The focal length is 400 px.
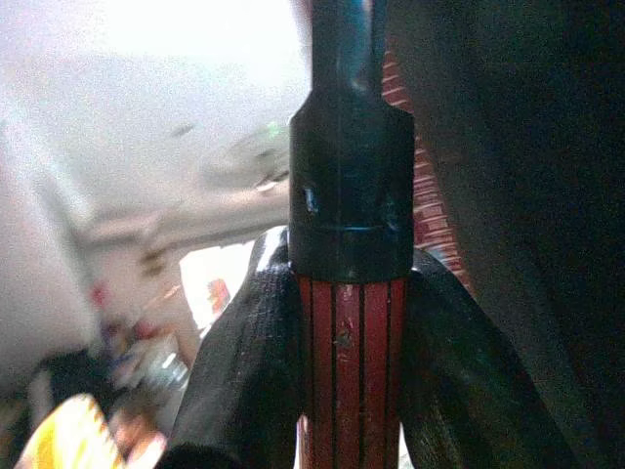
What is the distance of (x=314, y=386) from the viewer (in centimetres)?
7.5

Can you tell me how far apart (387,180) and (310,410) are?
0.046 meters

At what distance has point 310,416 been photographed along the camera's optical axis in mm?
77

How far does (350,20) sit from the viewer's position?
6.4cm

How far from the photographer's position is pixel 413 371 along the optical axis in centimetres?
6.7

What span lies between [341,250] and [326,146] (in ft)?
0.058

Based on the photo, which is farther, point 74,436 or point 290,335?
point 74,436

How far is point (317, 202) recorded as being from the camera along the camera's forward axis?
6.8 cm

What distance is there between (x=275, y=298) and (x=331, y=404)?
24 mm

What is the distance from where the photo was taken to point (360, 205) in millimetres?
67

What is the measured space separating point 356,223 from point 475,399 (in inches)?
1.26

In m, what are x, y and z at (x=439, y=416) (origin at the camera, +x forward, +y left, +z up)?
(0.060, -0.019, -0.028)

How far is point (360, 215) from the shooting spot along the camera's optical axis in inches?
2.63

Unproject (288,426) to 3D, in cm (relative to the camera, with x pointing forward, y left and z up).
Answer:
(6.0, 0.4, -2.9)

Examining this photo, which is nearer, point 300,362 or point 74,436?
point 300,362

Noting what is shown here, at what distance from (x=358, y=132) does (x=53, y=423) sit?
4.156ft

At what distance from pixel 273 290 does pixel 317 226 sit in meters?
0.014

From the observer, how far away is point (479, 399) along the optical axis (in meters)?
0.058

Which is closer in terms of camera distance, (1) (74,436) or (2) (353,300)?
(2) (353,300)

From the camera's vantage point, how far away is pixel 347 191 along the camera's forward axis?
66 millimetres

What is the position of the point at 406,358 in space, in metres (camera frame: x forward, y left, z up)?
(0.070, -0.016, -0.022)
